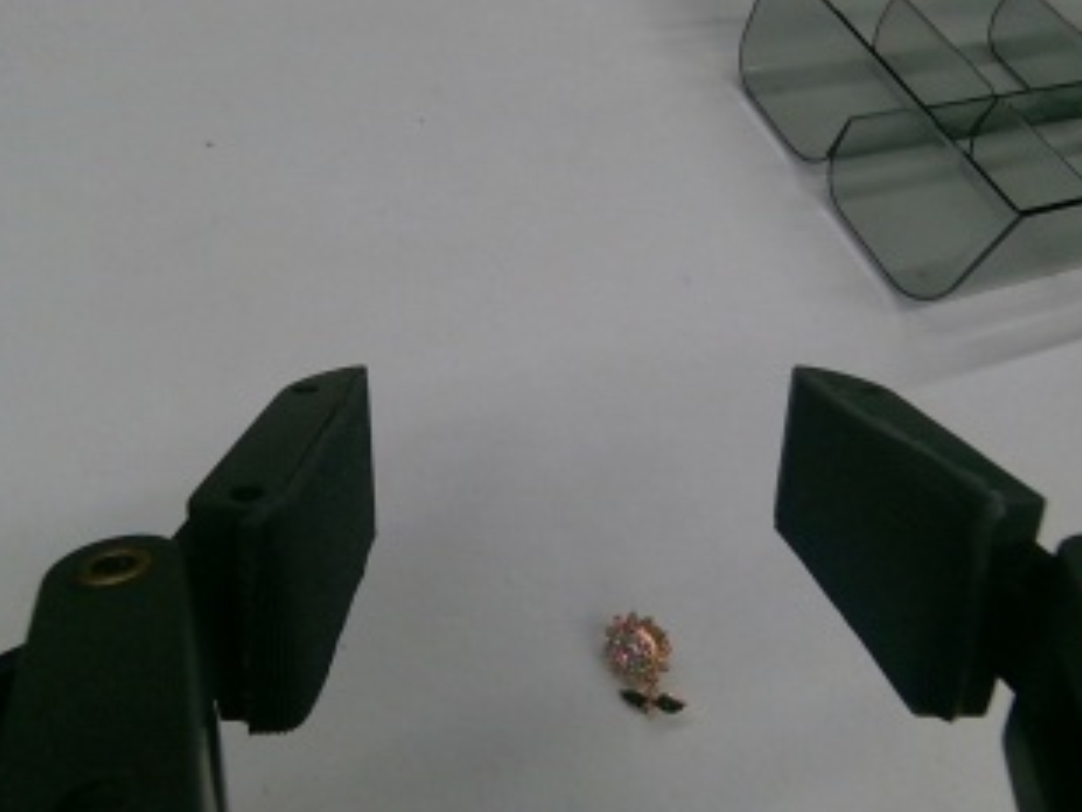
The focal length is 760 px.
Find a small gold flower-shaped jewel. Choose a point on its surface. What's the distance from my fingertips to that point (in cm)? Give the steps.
Where the fingertips would meet: at (593, 467), depth ≈ 11.4 cm
Small gold flower-shaped jewel: at (639, 649), depth ≈ 15.7 cm
Forward = object depth - fingertip depth = 15.7 - 11.4 = 4.3 cm
Right of the fingertips ≈ 1.3 cm
Down from the fingertips ≈ 4.0 cm
Total distance = sqrt(forward^2 + right^2 + down^2) = sqrt(4.3^2 + 1.3^2 + 4.0^2) = 6.0 cm
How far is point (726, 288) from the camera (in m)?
0.223
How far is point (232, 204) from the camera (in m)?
0.216
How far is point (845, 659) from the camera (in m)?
0.171
